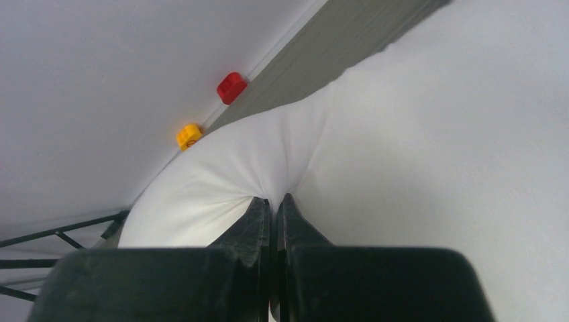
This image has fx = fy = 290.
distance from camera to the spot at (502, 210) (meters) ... 0.182
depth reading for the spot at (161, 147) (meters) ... 0.656
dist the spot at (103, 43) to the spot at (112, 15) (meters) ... 0.046
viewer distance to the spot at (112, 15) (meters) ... 0.403
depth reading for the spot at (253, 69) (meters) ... 0.594
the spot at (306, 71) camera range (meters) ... 0.523
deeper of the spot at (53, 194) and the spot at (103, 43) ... spot at (53, 194)
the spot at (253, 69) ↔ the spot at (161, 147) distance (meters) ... 0.274
